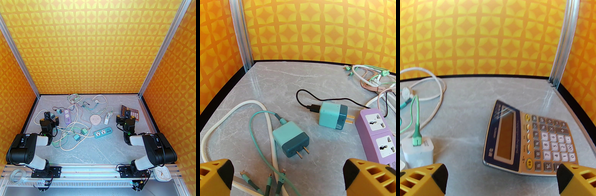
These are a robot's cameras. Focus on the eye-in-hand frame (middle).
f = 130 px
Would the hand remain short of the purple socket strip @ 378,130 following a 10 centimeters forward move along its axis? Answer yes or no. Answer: No
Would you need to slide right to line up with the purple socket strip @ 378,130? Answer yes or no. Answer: Yes
